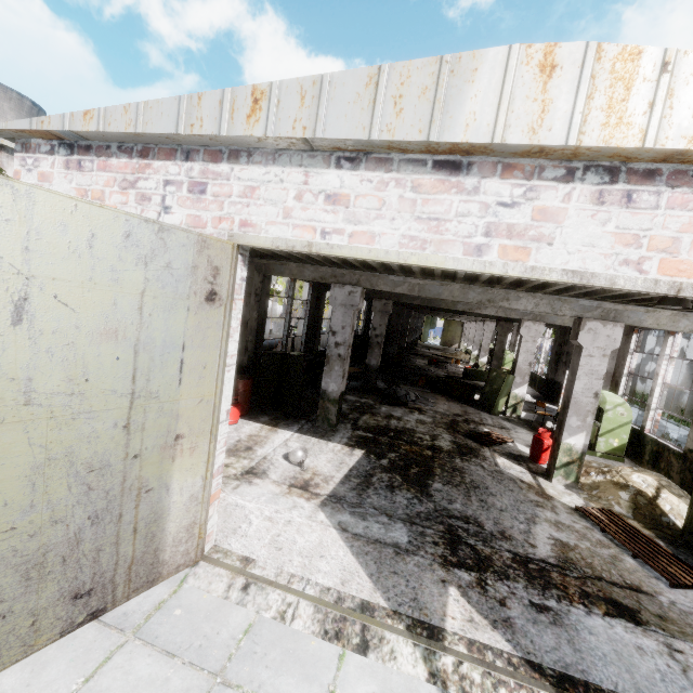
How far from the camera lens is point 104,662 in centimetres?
311

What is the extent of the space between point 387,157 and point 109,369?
10.6ft

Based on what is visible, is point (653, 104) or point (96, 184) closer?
point (653, 104)

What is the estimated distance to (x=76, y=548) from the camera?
3.10m

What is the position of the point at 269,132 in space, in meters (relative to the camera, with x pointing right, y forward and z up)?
(-0.77, 3.43, 2.12)

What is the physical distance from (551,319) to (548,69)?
1241 cm

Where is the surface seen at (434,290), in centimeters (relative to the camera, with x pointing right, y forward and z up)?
(221, 868, 140)

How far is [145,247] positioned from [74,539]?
267 cm

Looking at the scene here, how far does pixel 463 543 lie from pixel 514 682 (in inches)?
81.4

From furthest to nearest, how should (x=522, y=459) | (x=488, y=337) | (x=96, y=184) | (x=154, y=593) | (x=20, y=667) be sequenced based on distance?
(x=488, y=337), (x=522, y=459), (x=96, y=184), (x=154, y=593), (x=20, y=667)

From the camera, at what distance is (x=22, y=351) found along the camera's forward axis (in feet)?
8.36

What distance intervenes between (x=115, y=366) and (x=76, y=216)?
1.25 m

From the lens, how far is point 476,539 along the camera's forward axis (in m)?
5.58

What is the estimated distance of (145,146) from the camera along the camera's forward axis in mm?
4105

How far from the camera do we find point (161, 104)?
3727mm

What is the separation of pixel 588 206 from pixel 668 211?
583 mm

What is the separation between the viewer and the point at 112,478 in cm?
323

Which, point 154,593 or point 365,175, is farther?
point 154,593

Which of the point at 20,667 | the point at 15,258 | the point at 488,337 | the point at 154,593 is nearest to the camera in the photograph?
the point at 15,258

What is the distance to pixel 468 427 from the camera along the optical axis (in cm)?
1173

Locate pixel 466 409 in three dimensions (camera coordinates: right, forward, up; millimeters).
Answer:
(4867, 14094, -2577)

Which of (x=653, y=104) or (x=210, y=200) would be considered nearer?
(x=653, y=104)

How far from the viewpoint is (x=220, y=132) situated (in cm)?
357
